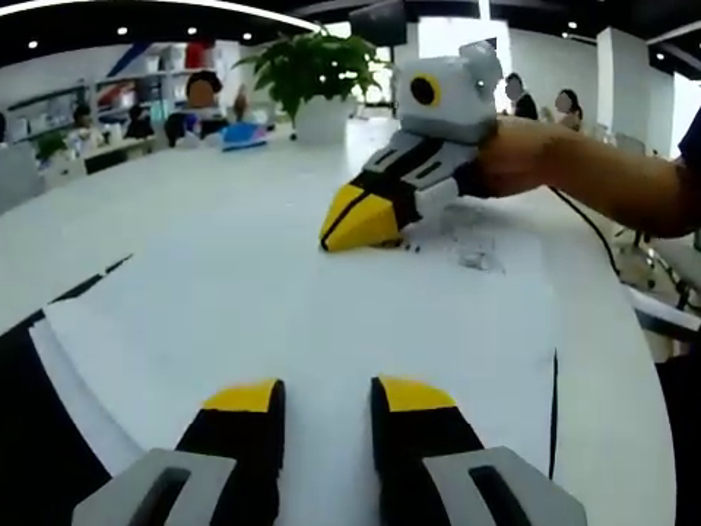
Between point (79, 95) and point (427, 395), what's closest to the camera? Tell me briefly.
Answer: Point (427, 395) is closer.
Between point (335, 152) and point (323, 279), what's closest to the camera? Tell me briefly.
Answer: Point (323, 279) is closer.
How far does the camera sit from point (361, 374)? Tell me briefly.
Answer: Its depth is about 130 millimetres.
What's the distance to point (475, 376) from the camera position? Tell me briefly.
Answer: The depth is 126 millimetres.
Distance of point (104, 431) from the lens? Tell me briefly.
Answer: The camera is 86 millimetres from point (104, 431).
